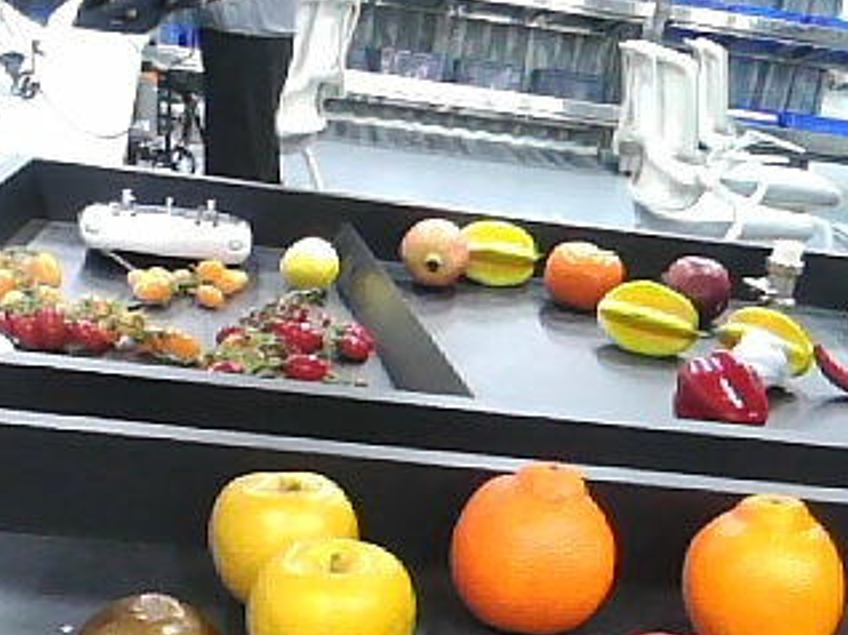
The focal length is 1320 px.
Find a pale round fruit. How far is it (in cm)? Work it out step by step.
Position in the image: (332, 609)
Edges: (246, 621), (414, 621)
Apparent size = 414 − 246 = 168 px
True size ≈ 8.7 cm
Depth = focal length × true size / apparent size = 1320 × 8.7 / 168 = 68.4 cm
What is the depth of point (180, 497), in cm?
83.8
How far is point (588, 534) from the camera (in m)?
0.78
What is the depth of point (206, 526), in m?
0.85
